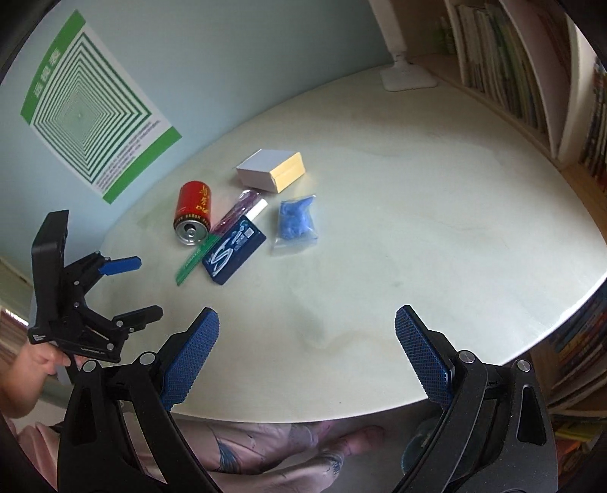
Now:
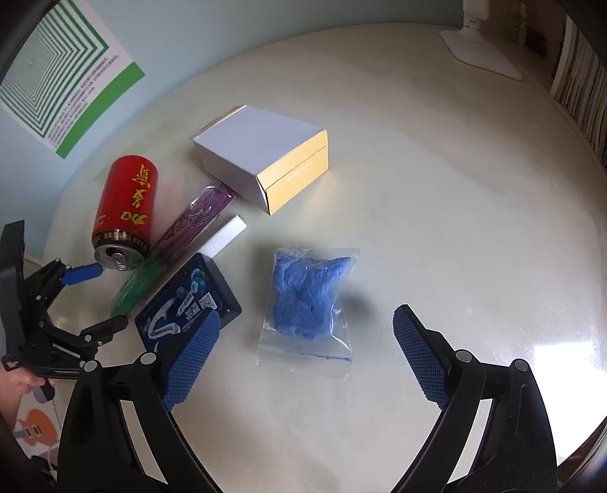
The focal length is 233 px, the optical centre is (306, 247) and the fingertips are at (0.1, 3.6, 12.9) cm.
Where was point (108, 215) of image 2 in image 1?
[188, 206]
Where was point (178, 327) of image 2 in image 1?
[232, 249]
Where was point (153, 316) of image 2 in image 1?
[215, 251]
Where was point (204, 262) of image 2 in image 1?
[247, 217]
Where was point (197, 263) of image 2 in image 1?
[243, 218]
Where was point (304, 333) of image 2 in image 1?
[294, 230]
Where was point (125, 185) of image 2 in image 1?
[195, 193]
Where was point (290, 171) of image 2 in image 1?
[284, 170]
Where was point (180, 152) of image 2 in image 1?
[223, 181]
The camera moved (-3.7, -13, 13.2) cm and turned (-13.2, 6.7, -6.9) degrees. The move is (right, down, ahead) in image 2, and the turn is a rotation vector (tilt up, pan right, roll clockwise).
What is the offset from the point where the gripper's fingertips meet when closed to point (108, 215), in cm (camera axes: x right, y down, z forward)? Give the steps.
Match in image 1: (188, 206)
Lens distortion: large, but it has little effect on this depth
Corrected for the turn = (188, 206) rotated by (13.2, -6.7, 6.9) degrees = (150, 123)
Parallax in y = 123 - 215 = -92 px
Pixels from centre = 123 - 247 = -124 px
Depth = (focal length · move down - pixels from centre · move ahead) / parallax = (233 · (-13) - (-124) · 13.2) / (-92) = (-3029 - (-1636.8)) / (-92) = -1392.2 / (-92) = 15.1 cm
Right of the camera ≈ -17.8 cm
Down from the camera ≈ -2.8 cm
From the fingertips = (right, down, depth) - fingertips = (-17.8, -2.8, 15.1) - (0.1, 3.6, 12.9) = (-17.9, -6.4, 2.2) cm
Would the fingertips close on that exact spot? no
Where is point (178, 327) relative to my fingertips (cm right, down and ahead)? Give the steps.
Match in image 1: (232, 249)
Lens distortion: too large to triangulate
Depth by eye ≈ 13.5 cm
Right of the camera ≈ -8.8 cm
Down from the camera ≈ 5.5 cm
From the fingertips = (right, down, depth) - fingertips = (-8.8, 5.5, 13.5) - (0.1, 3.6, 12.9) = (-8.9, 1.9, 0.6) cm
Would the fingertips close on that exact spot? no
